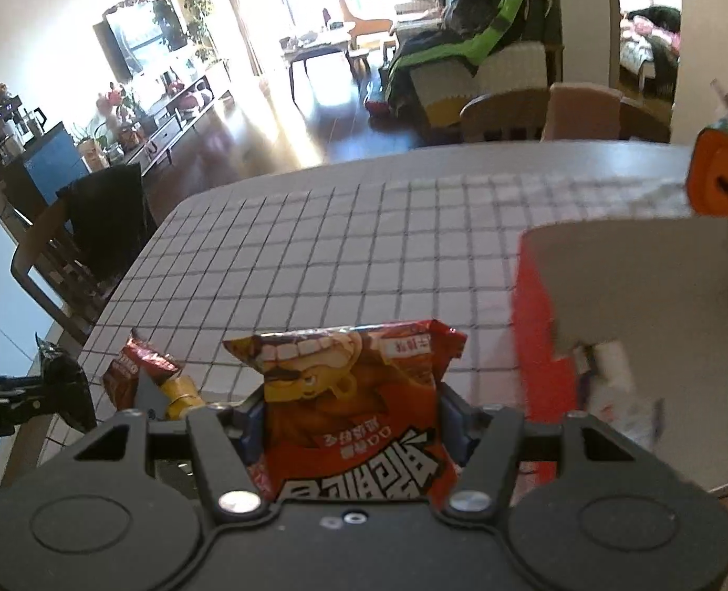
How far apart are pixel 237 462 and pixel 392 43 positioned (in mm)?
4302

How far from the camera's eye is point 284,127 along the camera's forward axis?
292.3cm

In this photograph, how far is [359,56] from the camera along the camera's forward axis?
325.9 centimetres

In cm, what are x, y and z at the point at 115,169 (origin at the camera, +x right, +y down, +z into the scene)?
(-78.2, -40.0, 101.2)

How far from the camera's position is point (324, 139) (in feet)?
8.486

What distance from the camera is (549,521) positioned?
0.048 meters

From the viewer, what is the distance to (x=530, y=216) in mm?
448

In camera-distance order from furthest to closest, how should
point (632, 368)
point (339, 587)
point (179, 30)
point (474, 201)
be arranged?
1. point (179, 30)
2. point (474, 201)
3. point (632, 368)
4. point (339, 587)

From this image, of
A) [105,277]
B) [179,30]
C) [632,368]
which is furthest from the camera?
[179,30]

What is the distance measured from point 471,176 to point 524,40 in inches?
62.53

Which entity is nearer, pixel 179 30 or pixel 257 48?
pixel 179 30

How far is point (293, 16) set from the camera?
357.6 cm

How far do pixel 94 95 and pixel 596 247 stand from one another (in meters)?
3.417

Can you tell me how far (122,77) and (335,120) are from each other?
6.487ft

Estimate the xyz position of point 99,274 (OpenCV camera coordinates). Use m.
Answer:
(-0.854, -0.069, 1.058)

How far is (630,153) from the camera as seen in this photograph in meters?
0.504

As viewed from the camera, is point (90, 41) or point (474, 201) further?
point (90, 41)

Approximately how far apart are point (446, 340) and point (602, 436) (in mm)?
62

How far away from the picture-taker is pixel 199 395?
0.377m

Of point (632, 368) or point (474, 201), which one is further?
point (474, 201)

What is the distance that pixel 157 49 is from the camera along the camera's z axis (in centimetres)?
288.8

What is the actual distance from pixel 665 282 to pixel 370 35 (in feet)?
14.507

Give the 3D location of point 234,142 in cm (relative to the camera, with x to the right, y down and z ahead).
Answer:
(-108.9, -129.1, 299.5)
